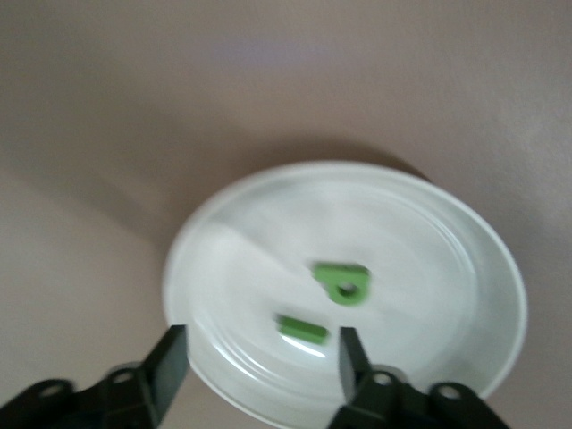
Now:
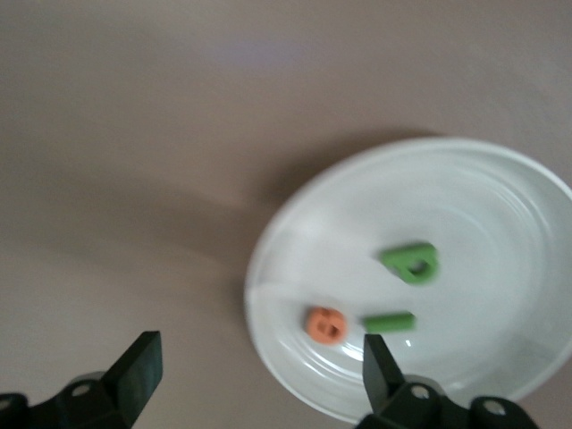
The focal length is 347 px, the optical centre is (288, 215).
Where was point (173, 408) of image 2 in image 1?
[83, 349]
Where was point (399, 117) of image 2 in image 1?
[366, 133]
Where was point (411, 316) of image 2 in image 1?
[327, 333]
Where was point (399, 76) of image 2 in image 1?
[377, 89]
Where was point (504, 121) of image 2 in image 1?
[473, 168]
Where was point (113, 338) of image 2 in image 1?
[35, 267]
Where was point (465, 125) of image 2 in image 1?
[432, 161]
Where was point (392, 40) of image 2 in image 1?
[380, 49]
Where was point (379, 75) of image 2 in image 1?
[357, 82]
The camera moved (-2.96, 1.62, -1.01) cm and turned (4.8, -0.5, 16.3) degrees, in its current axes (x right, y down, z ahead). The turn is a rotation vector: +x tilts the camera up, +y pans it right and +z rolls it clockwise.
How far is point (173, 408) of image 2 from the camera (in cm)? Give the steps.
Match in image 1: (83, 349)
Lens distortion: small
With the camera's turn undone = (83, 349) rotated by (-4.8, 0.5, -16.3) degrees = (130, 437)
Disparity in x = 130 − 173 = -43 px
Pixels from centre = 130 − 288 = -158 px
Depth = (focal length × move right − pixels from centre × move ahead) / disparity = (347 × (-2.96) − (-158) × (-1.01)) / (-43) = (-1027.12 − 159.58) / (-43) = -1186.7 / (-43) = 27.6 cm
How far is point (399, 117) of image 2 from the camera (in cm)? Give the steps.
Match in image 1: (366, 133)
Lens distortion: small
With the camera's turn undone = (366, 133) rotated by (-4.8, 0.5, -16.3) degrees = (346, 144)
Disparity in x = 346 − 399 = -53 px
Pixels from centre = 346 − 288 = 58 px
Depth = (focal length × move right − pixels from centre × move ahead) / disparity = (347 × (-2.96) − 58 × (-1.01)) / (-53) = (-1027.12 − (-58.58)) / (-53) = -968.54 / (-53) = 18.3 cm
